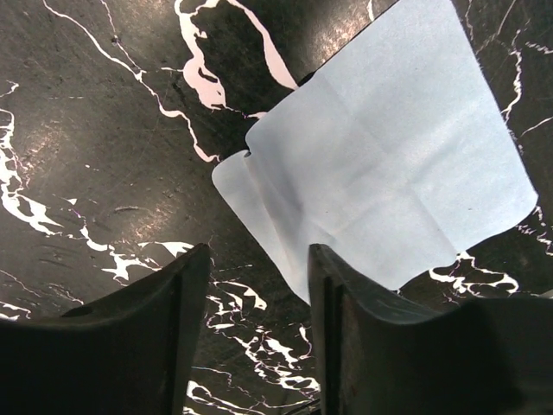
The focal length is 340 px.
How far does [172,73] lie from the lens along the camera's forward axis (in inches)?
4.94

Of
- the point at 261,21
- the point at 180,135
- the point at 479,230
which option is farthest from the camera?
the point at 479,230

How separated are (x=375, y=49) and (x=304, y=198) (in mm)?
70

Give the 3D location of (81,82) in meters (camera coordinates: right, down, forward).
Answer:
(-0.073, -0.048, 0.125)

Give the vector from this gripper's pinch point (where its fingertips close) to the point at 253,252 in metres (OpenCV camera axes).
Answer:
(-0.005, 0.006, 0.035)

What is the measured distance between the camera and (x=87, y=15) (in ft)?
0.37

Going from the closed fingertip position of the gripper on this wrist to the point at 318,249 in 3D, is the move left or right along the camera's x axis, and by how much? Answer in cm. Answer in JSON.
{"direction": "right", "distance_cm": 2.4}

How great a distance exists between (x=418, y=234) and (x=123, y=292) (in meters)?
0.15

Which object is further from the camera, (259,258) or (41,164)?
(259,258)

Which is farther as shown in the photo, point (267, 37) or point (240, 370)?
point (240, 370)

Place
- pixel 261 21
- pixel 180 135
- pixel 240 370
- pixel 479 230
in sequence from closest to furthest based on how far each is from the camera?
pixel 261 21, pixel 180 135, pixel 479 230, pixel 240 370

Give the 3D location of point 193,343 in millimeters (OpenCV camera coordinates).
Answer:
(-28, 45, 114)

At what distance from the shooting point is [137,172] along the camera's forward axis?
0.491ft

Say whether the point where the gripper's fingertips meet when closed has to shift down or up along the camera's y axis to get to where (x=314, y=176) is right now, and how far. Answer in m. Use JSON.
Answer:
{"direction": "up", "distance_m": 0.032}

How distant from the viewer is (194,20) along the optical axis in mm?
116

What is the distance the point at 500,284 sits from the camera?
0.21 meters

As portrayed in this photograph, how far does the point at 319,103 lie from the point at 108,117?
0.276ft

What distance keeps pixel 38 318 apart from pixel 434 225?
239mm

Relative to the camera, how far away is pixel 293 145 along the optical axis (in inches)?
5.76

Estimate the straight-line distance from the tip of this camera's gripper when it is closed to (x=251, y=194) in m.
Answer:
0.03

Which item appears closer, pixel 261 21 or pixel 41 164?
pixel 261 21

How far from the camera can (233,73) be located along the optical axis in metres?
0.13

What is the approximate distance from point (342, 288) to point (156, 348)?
48mm

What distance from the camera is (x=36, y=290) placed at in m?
0.19

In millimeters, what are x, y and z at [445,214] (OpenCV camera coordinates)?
(87, 2, 176)

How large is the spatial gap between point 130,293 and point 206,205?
79mm

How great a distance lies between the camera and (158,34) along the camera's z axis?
0.12 meters
